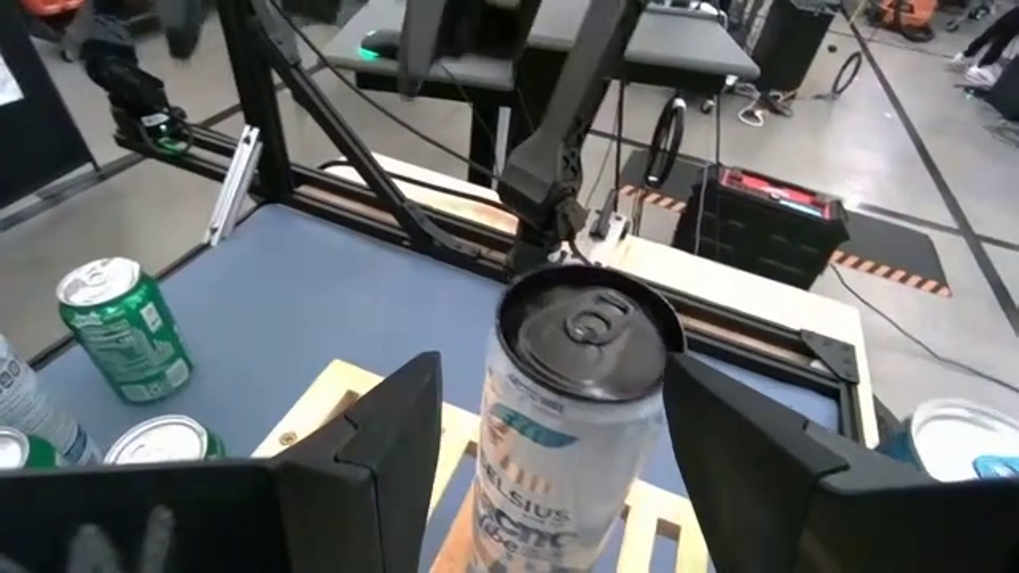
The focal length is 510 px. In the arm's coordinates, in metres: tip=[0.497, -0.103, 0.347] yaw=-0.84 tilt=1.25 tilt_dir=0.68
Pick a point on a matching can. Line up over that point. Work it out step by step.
Matching can: at (957, 438)
Going straight down, the gripper lands: below the picture
Offset right in the picture ~ 0.129 m
Offset up in the picture ~ 0.017 m
Picture right, in the arm's axes = (cos(yaw), sin(yaw)) = (cos(-0.84), sin(-0.84)) = (0.667, -0.745)
Picture up, in the arm's axes = (-sin(yaw), cos(yaw)) = (0.745, 0.667)
Move = offset right * picture right + offset up * picture up = 0.129 * (0.667, -0.745) + 0.017 * (0.745, 0.667) = (0.099, -0.085) m
New position = tip + move = (0.497, -0.103) + (0.099, -0.085) = (0.596, -0.188) m
Length of the move = sqrt(0.099**2 + (-0.085)**2) = 0.130 m
Already lined up (within 0.02 m)? 0.130 >= 0.02, so no
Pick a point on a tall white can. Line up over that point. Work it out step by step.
Tall white can: at (29, 413)
Going straight down, the gripper lands: below the picture
Offset right in the picture ~ -0.296 m
Offset up in the picture ~ 0.131 m
Picture right, in the arm's axes = (cos(yaw), sin(yaw)) = (cos(-0.84), sin(-0.84)) = (0.667, -0.745)
Picture up, in the arm's axes = (-sin(yaw), cos(yaw)) = (0.745, 0.667)
Move = offset right * picture right + offset up * picture up = -0.296 * (0.667, -0.745) + 0.131 * (0.745, 0.667) = (-0.100, 0.308) m
New position = tip + move = (0.497, -0.103) + (-0.100, 0.308) = (0.397, 0.205) m
Length of the move = sqrt((-0.100)**2 + 0.308**2) = 0.324 m
Already lined up (within 0.02 m)? 0.324 >= 0.02, so no
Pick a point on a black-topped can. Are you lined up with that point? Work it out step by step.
Black-topped can: at (589, 331)
Going straight down, the gripper lands: below the picture
Offset right in the picture ~ 0.013 m
Offset up in the picture ~ 0.030 m
Picture right, in the arm's axes = (cos(yaw), sin(yaw)) = (cos(-0.84), sin(-0.84)) = (0.667, -0.745)
Picture up, in the arm's axes = (-sin(yaw), cos(yaw)) = (0.745, 0.667)
Move = offset right * picture right + offset up * picture up = 0.013 * (0.667, -0.745) + 0.030 * (0.745, 0.667) = (0.031, 0.010) m
New position = tip + move = (0.497, -0.103) + (0.031, 0.010) = (0.528, -0.093) m
Length of the move = sqrt(0.031**2 + 0.010**2) = 0.033 m
Lined up (within 0.02 m)? 0.033 >= 0.02, so no
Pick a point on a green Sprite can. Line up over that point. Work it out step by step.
Green Sprite can: at (115, 311)
Going straight down, the gripper lands: below the picture
Offset right in the picture ~ -0.286 m
Offset up in the picture ~ 0.215 m
Picture right, in the arm's axes = (cos(yaw), sin(yaw)) = (cos(-0.84), sin(-0.84)) = (0.667, -0.745)
Picture up, in the arm's axes = (-sin(yaw), cos(yaw)) = (0.745, 0.667)
Move = offset right * picture right + offset up * picture up = -0.286 * (0.667, -0.745) + 0.215 * (0.745, 0.667) = (-0.031, 0.356) m
New position = tip + move = (0.497, -0.103) + (-0.031, 0.356) = (0.466, 0.253) m
Length of the move = sqrt((-0.031)**2 + 0.356**2) = 0.357 m
Already lined up (within 0.02 m)? 0.357 >= 0.02, so no
